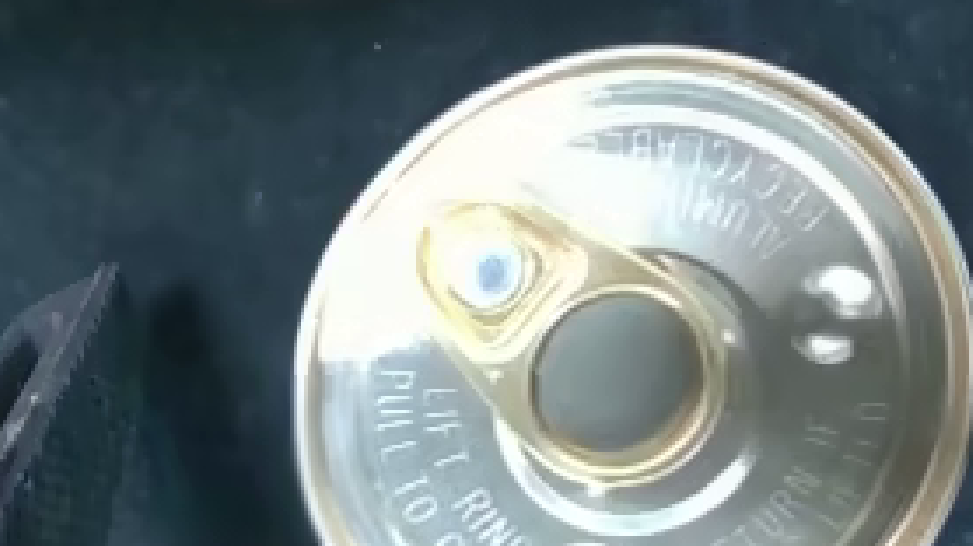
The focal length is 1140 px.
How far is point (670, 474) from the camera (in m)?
0.103
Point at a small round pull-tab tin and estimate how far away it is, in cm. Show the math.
Location: (635, 386)
Edge pixels: (299, 386), (971, 386)
Size in pixels = 971 - 299 = 672 px
Physical size: about 6.0 cm
Depth = focal length * physical size / size in pixels = 1140 * 6.0 / 672 = 10.2 cm
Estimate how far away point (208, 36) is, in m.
0.129
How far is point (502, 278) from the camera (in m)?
0.097
